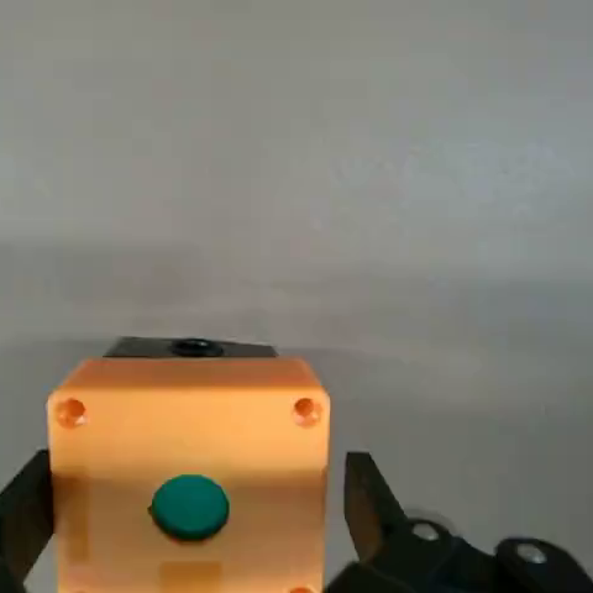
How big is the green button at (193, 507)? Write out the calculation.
Real size ~ 2.0 cm
Edges: (151, 507), (229, 507)
Size in pixels = 229 - 151 = 78 px
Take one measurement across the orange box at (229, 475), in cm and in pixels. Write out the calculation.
Real size ~ 7.0 cm
Edges: (53, 475), (325, 475)
Size in pixels = 325 - 53 = 272 px
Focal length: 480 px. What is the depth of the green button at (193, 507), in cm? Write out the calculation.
Distance from the camera = focal length * real size / size in pixels = 480 * 2.0 / 78 = 12.3 cm
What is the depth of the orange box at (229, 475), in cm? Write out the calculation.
Distance from the camera = focal length * real size / size in pixels = 480 * 7.0 / 272 = 12.4 cm
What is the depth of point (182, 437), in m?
0.122
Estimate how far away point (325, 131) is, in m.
0.198
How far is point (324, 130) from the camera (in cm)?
19.8
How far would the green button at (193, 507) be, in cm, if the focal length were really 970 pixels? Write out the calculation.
Distance from the camera = focal length * real size / size in pixels = 970 * 2.0 / 78 = 24.9 cm
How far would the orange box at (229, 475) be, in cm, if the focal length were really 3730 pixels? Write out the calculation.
Distance from the camera = focal length * real size / size in pixels = 3730 * 7.0 / 272 = 96.0 cm
